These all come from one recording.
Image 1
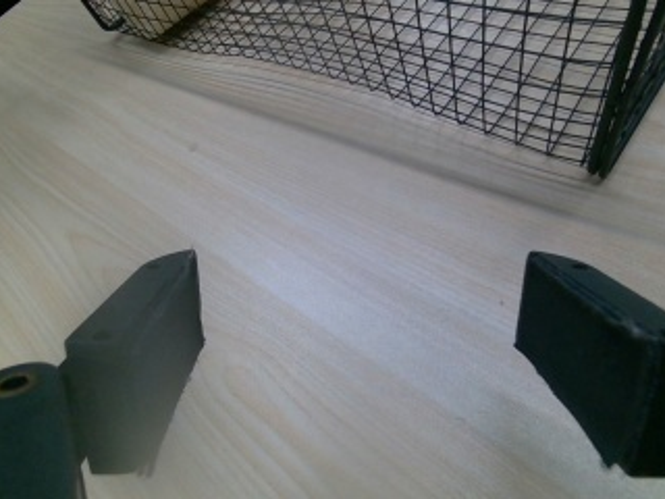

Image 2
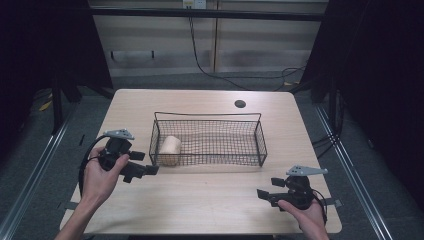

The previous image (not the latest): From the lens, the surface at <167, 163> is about 0.25 meters away.
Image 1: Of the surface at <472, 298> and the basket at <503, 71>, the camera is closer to the surface at <472, 298>.
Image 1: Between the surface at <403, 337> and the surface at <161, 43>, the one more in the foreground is the surface at <403, 337>.
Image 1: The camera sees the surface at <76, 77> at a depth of 0.34 meters.
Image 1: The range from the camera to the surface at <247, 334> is 0.18 meters.
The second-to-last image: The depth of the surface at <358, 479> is 0.14 meters.
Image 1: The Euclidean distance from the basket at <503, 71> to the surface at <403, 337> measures 0.13 meters.
